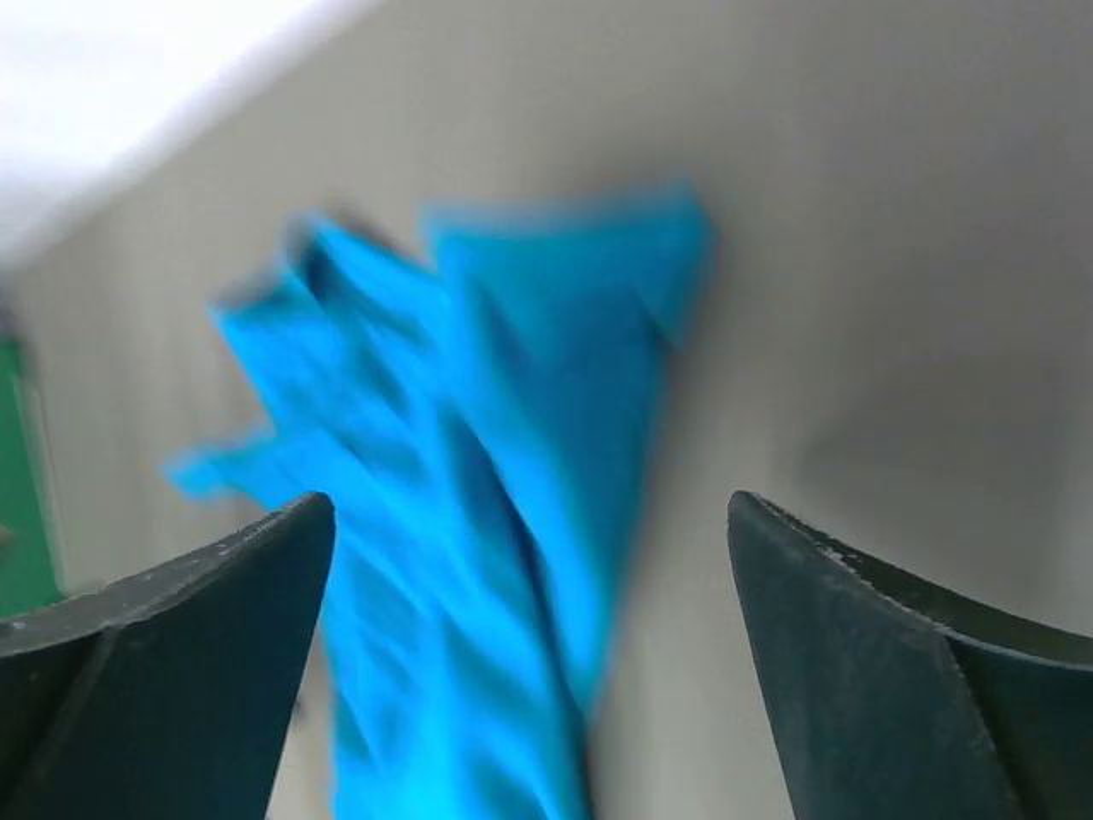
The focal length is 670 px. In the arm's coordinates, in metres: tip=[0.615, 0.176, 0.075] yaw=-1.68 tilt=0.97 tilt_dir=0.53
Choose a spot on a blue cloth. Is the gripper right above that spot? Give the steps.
Blue cloth: pixel (450, 571)
Spot straight below the gripper: (628, 476)
Error right in the image ≈ -0.068 m
Error up in the image ≈ -0.044 m
Image right, in the arm's axes = (cos(yaw), sin(yaw)) = (cos(-1.68), sin(-1.68)) = (-0.109, -0.994)
Image up, in the arm's axes = (-sin(yaw), cos(yaw)) = (0.994, -0.109)
Move = error right × image right + error up × image up = -0.068 × (-0.109, -0.994) + (-0.044) × (0.994, -0.109) = (-0.036, 0.072) m
Goal = tip + move = (0.615, 0.176) + (-0.036, 0.072) = (0.579, 0.248) m
Distance to move = √((-0.036)² + 0.072²) = 0.080 m
Lined up (within 0.02 m)? 0.080 ≥ 0.02, so no
